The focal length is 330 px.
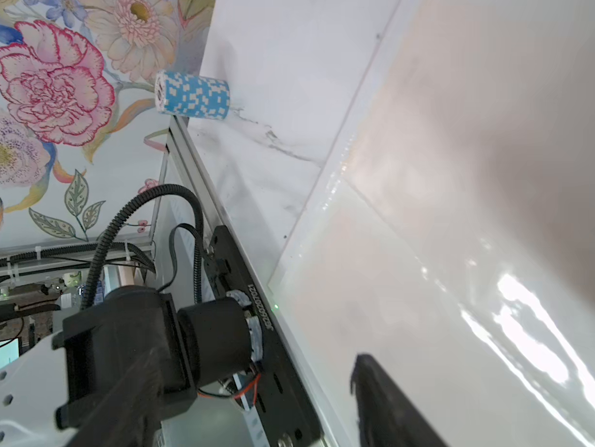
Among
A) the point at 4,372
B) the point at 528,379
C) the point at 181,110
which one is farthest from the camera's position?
the point at 181,110

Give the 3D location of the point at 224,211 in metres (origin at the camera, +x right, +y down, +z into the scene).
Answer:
(-0.081, -0.014, 0.345)

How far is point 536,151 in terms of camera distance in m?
0.130

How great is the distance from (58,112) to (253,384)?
0.385 m

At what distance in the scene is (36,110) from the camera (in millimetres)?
358

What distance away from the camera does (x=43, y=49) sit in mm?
318

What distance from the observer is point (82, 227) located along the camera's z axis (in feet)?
1.683

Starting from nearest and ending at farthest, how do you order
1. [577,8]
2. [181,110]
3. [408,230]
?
[577,8] → [408,230] → [181,110]

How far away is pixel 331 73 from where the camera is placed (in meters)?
0.206

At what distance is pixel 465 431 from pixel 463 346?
3.6cm

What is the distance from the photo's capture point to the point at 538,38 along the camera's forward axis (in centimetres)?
12.5

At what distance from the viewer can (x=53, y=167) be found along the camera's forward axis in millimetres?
419

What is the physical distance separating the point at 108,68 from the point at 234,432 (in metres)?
0.428

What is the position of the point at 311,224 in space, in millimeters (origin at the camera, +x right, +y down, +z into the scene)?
(8, 0, 232)

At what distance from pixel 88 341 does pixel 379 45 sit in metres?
0.255

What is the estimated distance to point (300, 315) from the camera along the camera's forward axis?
251 millimetres

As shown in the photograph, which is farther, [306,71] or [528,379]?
[306,71]

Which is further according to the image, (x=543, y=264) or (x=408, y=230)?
(x=408, y=230)

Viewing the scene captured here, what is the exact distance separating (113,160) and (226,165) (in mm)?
244

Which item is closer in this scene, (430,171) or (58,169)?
(430,171)

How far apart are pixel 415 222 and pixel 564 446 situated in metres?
0.089

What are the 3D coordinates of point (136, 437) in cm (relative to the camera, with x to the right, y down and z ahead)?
(-3.7, 4.4, 7.3)

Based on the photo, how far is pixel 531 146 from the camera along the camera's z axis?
13.1 centimetres
